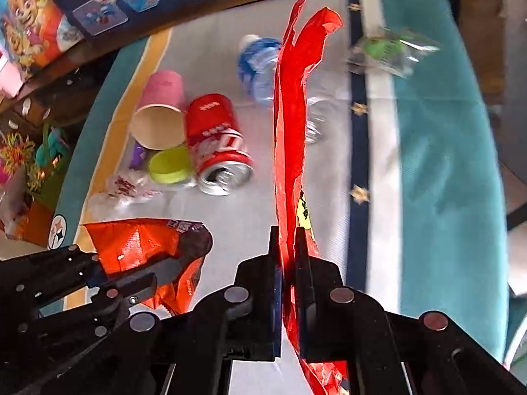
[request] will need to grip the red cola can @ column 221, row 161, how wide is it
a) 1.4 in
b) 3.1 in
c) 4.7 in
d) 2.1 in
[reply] d
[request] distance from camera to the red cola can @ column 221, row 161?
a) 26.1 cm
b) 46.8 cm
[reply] a
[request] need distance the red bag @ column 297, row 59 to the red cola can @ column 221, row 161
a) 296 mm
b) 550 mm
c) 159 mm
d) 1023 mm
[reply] c
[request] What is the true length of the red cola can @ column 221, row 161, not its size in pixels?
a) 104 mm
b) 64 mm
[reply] a
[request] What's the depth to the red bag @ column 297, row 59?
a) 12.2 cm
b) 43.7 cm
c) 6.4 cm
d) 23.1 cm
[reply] a
